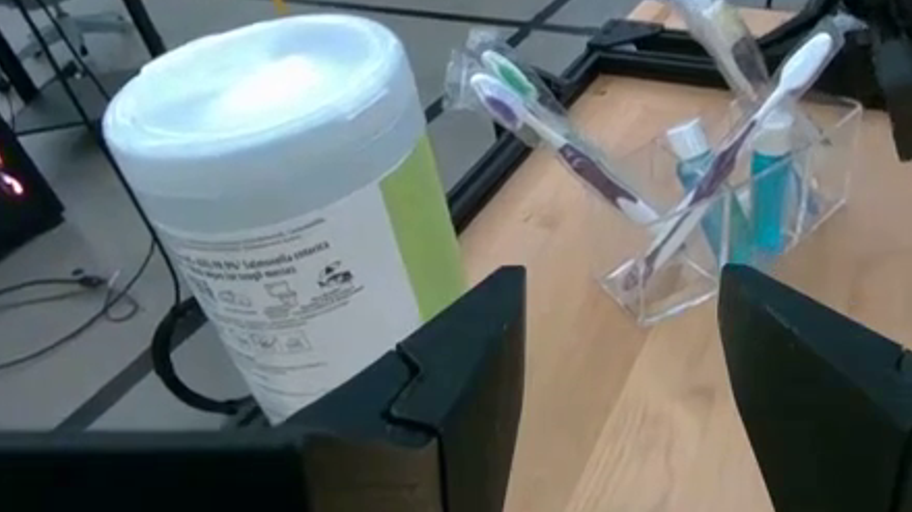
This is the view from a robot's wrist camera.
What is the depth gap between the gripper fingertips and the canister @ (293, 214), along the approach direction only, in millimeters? 100
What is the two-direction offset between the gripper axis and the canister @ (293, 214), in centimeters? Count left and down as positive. (9.5, 3.1)
